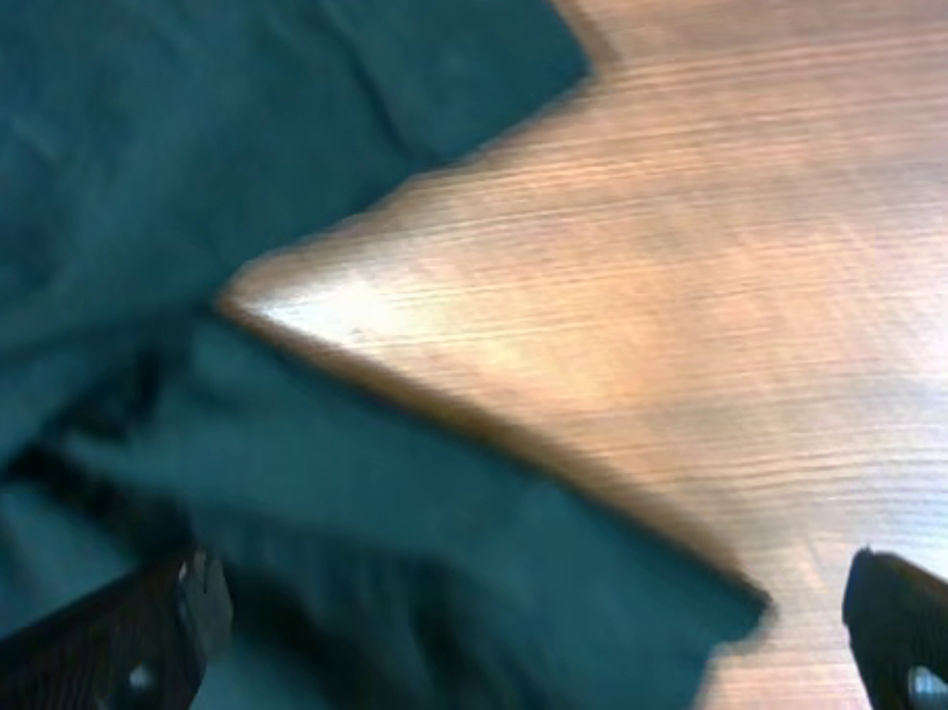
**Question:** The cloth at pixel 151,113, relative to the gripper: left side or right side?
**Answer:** The cloth at pixel 151,113? left.

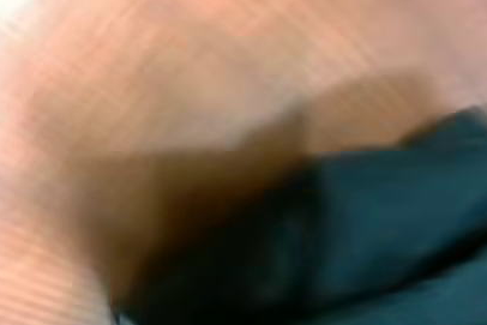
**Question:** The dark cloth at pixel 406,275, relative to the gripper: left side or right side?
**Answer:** The dark cloth at pixel 406,275? right.

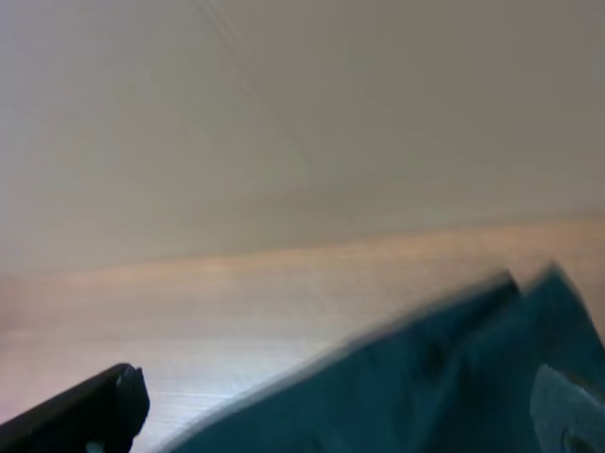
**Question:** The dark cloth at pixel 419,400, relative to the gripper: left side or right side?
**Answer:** The dark cloth at pixel 419,400? right.

